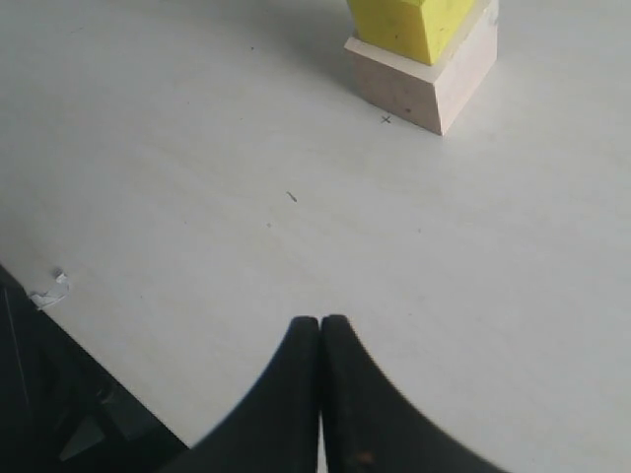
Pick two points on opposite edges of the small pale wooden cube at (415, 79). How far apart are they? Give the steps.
Real size ≈ 11.2 cm
Endpoints: (363, 95), (496, 57)
Size in pixels = √((496 − 363)² + (95 − 57)²) = 138 px
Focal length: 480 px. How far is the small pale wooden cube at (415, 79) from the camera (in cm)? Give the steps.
Distance = focal length × real size ÷ size in pixels = 480 × 11.2 ÷ 138 = 39.0 cm
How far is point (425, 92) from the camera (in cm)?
35.5
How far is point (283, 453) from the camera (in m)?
0.06
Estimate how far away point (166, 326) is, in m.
0.43
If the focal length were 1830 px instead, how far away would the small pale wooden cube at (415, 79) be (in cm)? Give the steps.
Distance = focal length × real size ÷ size in pixels = 1830 × 11.2 ÷ 138 = 148.5 cm
